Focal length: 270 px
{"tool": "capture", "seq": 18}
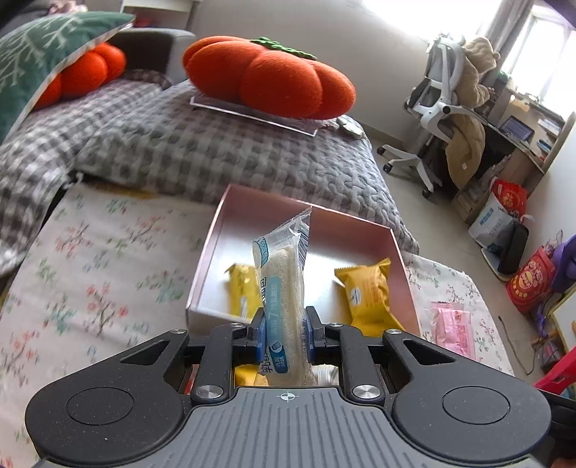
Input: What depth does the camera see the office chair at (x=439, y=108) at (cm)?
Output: 125.7 centimeters
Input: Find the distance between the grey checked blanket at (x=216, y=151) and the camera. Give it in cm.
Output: 35.9 centimeters
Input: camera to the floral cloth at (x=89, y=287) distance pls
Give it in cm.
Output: 22.6 centimeters
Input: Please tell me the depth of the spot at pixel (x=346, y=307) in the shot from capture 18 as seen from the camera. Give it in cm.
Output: 32.4 centimeters
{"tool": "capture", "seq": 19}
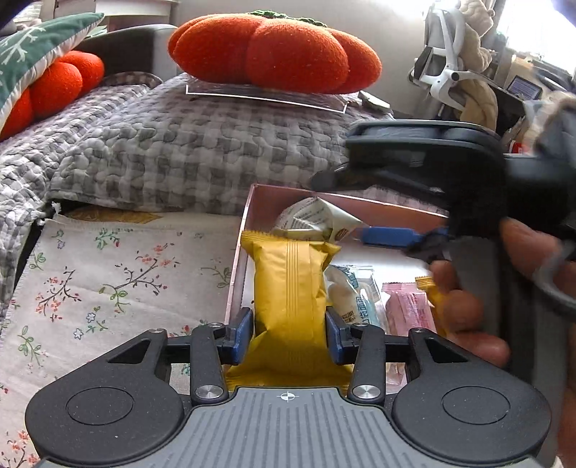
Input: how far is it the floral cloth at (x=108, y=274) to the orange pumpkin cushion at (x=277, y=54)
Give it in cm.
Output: 31.2 centimeters
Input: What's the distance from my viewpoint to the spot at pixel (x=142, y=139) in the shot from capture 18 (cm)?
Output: 33.0 centimeters
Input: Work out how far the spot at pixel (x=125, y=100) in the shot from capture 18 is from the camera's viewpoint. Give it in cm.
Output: 42.1 centimeters
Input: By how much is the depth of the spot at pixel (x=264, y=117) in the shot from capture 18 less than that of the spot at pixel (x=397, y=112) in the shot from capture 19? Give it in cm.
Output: 156.5 centimeters
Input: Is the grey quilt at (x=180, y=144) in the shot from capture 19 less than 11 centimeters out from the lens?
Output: no
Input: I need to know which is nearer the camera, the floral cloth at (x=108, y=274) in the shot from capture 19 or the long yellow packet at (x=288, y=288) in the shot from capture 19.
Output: the long yellow packet
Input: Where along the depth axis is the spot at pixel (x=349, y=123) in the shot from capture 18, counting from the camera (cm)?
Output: 62.0 centimeters
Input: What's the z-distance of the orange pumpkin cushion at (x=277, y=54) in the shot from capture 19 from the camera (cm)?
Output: 27.3 centimeters
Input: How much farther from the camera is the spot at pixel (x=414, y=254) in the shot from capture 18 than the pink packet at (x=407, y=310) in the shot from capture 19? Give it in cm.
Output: 25.7 centimeters
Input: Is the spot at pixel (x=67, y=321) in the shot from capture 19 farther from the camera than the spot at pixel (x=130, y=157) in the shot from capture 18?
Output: no
